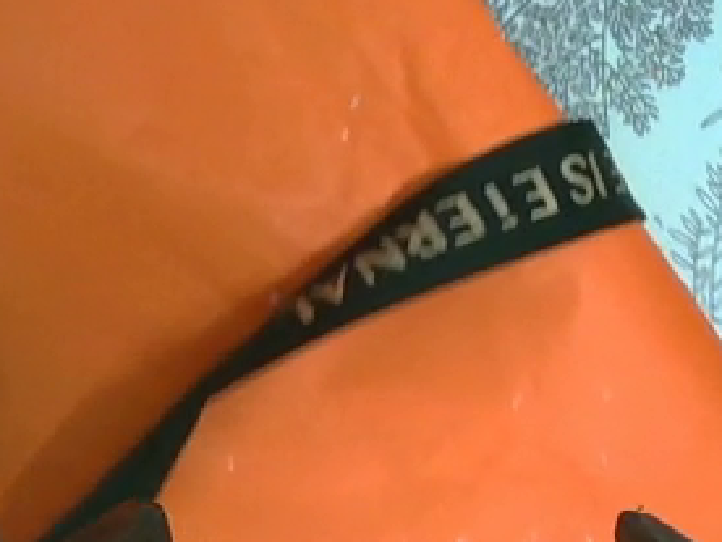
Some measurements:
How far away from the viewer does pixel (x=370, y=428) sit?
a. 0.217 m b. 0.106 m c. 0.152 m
a.
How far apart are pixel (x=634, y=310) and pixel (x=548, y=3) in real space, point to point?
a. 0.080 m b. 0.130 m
a.
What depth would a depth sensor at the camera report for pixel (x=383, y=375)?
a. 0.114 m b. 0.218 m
b.
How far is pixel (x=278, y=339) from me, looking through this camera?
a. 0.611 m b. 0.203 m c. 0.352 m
b.
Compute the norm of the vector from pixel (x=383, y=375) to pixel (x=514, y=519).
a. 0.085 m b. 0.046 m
b.
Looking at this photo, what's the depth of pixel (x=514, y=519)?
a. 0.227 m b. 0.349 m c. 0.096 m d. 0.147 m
a.
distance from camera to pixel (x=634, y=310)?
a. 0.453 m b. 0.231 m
b.
